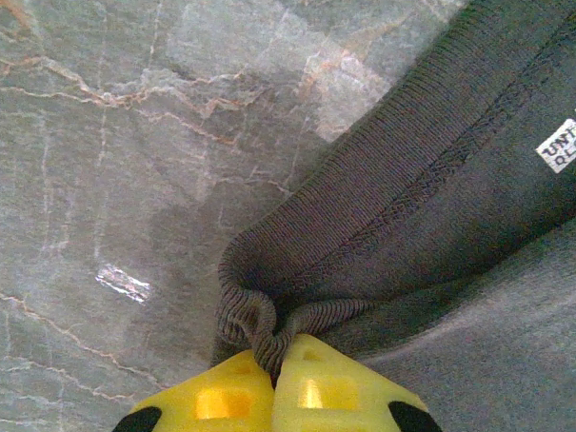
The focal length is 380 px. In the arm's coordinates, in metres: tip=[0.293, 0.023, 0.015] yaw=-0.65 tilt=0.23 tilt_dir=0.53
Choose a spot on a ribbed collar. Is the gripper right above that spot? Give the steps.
Ribbed collar: at (256, 326)
Going straight down, the gripper lands at: (274, 351)
Error right in the image ≈ -0.004 m
Error up in the image ≈ 0.013 m
Image right, in the arm's axes = (cos(yaw), sin(yaw)) = (cos(-0.65), sin(-0.65)) = (0.796, -0.605)
Image up, in the arm's axes = (-sin(yaw), cos(yaw)) = (0.605, 0.796)
Move = error right × image right + error up × image up = -0.004 × (0.796, -0.605) + 0.013 × (0.605, 0.796) = (0.005, 0.013) m
Target = tip + move = (0.293, 0.023) + (0.005, 0.013) = (0.298, 0.036) m
Distance to move = √(0.005² + 0.013²) = 0.014 m
Lined up (within 0.02 m)? 0.014 < 0.02, so yes
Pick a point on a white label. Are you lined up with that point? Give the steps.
White label: at (561, 146)
Going straight down, the gripper lands at: (274, 351)
Error right in the image ≈ 0.067 m
Error up in the image ≈ 0.052 m
Image right, in the arm's axes = (cos(yaw), sin(yaw)) = (cos(-0.65), sin(-0.65)) = (0.796, -0.605)
Image up, in the arm's axes = (-sin(yaw), cos(yaw)) = (0.605, 0.796)
Move = error right × image right + error up × image up = 0.067 × (0.796, -0.605) + 0.052 × (0.605, 0.796) = (0.085, 0.001) m
Target = tip + move = (0.293, 0.023) + (0.085, 0.001) = (0.378, 0.024) m
Distance to move = √(0.085² + 0.001²) = 0.085 m
Lined up (within 0.02 m)? 0.085 ≥ 0.02, so no
